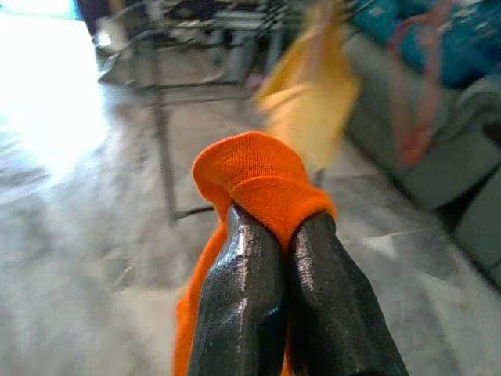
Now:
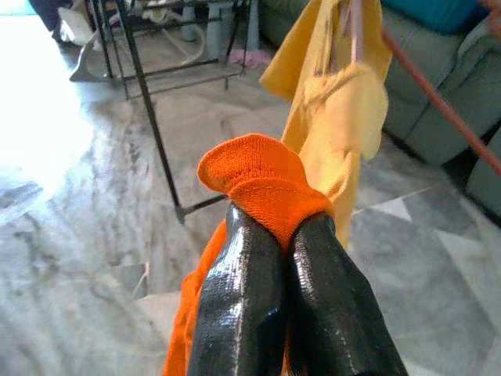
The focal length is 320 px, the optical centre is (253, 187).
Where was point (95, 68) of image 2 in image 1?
[122, 74]
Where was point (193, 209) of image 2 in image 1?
[186, 215]
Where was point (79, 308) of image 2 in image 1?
[61, 289]
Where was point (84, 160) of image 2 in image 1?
[93, 154]
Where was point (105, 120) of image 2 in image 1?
[121, 121]
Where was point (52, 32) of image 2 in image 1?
[92, 37]
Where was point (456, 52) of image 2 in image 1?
[453, 105]
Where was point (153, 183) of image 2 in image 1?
[155, 185]
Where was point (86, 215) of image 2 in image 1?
[85, 205]
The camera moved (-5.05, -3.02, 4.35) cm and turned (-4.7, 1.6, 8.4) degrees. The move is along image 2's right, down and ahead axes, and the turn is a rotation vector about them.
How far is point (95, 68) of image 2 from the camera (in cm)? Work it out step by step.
In image 1: (122, 74)
Lens distortion: small
With the camera's turn undone = (122, 74) rotated by (4.7, -1.6, -8.4) degrees = (89, 64)
Parallax in x = 89 - 95 = -6 px, too small to triangulate
Estimated depth ≈ 129.6 cm
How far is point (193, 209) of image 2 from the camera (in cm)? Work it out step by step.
In image 1: (186, 215)
Lens distortion: small
With the camera's turn undone = (186, 215) rotated by (4.7, -1.6, -8.4) degrees = (180, 199)
Parallax in x = 180 - 193 = -13 px
Pixels from centre = 180 - 253 = -73 px
Depth = (focal length × move right - pixels from centre × move ahead) / parallax = (320 × (-5.05) - (-73) × 4.35) / (-13) = (-1616 - (-317.55)) / (-13) = -1298.45 / (-13) = 99.9 cm
